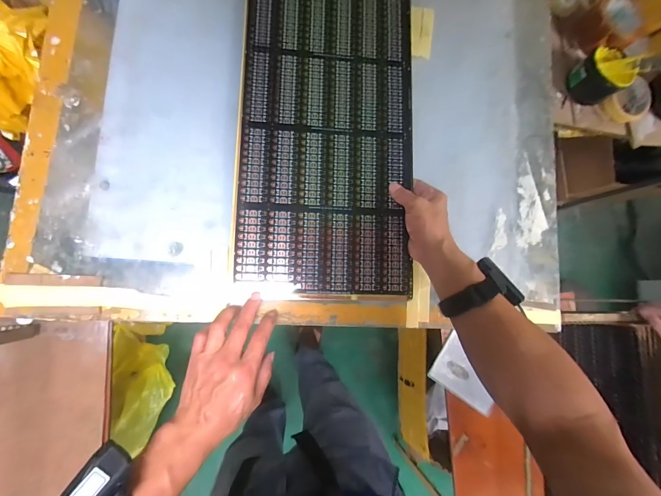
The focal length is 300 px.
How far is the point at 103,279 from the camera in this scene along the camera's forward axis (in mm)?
377

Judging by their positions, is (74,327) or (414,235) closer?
(414,235)

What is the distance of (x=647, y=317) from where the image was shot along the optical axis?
2.358 ft

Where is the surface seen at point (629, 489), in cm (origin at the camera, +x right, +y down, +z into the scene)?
(23.9, 19.4, 24.0)

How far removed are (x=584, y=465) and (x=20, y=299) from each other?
0.608 m

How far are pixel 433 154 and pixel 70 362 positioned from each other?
87.2 centimetres

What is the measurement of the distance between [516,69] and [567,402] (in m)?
0.540

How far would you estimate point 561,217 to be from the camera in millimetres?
1588

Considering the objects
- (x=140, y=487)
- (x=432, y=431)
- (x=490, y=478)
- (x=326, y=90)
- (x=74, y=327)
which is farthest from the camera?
(x=432, y=431)

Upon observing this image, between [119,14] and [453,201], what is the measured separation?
1.861 ft

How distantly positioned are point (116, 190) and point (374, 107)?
0.379 meters

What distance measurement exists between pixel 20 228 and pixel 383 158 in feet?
1.553

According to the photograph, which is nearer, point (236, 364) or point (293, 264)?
point (236, 364)

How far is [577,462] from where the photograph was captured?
26.7 centimetres

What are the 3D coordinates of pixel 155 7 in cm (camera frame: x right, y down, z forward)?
(-25.6, -35.3, 44.0)

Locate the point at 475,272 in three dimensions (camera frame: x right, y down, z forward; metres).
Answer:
(0.174, 0.029, 0.360)

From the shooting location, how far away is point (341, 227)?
1.406 ft

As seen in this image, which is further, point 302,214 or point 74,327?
point 74,327

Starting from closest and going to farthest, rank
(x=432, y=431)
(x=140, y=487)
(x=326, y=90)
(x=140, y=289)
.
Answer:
1. (x=140, y=487)
2. (x=140, y=289)
3. (x=326, y=90)
4. (x=432, y=431)

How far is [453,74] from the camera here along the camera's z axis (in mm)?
532

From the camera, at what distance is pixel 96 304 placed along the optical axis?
0.370 m

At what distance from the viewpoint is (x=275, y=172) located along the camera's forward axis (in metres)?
0.428

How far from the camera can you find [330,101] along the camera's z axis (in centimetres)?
44.8
